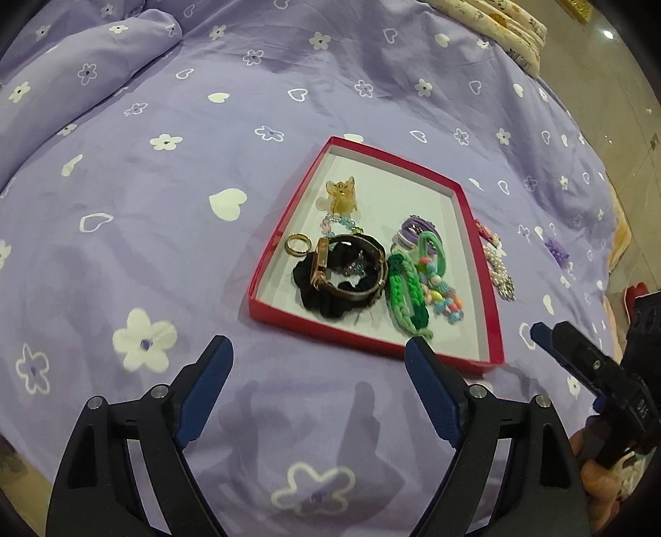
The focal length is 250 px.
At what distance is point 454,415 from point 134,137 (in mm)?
411

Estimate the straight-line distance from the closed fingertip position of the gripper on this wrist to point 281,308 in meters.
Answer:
0.07

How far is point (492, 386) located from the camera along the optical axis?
0.540 feet

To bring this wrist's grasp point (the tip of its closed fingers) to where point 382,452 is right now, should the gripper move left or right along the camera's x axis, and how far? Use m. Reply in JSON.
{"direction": "right", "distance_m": 0.036}

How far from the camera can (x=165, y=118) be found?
0.913 ft

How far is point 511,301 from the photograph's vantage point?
0.27 meters

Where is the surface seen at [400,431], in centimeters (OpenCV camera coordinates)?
(4.9, 9.6, 12.7)

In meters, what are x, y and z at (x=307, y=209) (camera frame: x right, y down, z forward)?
(-0.012, -0.065, 0.259)

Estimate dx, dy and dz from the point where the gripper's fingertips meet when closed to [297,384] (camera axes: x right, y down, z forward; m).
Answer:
(-0.012, 0.029, 0.004)

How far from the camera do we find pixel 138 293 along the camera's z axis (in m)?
0.14

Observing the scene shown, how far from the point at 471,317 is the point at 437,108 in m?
0.48

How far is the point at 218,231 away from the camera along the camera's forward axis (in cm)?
20.7

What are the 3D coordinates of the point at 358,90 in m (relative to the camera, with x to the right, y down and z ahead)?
(0.078, -0.361, 0.409)

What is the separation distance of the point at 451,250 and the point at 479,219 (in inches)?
5.30

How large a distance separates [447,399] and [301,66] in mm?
549

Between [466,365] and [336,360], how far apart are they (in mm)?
104

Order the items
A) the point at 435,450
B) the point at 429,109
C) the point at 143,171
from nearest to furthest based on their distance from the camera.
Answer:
the point at 435,450, the point at 143,171, the point at 429,109

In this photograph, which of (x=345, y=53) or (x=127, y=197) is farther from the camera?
(x=345, y=53)

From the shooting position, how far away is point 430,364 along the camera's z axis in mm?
87

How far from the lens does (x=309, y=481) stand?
9.7 cm

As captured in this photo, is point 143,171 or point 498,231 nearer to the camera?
point 143,171

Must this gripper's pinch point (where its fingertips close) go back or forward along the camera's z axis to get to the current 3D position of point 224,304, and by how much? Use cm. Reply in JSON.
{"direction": "forward", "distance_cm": 4.3}

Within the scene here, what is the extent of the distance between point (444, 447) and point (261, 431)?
0.12 metres

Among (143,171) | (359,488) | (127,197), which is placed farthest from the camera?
(143,171)

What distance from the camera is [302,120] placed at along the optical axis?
358 mm

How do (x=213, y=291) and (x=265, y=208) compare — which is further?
(x=265, y=208)

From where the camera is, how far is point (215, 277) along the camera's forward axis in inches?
7.24
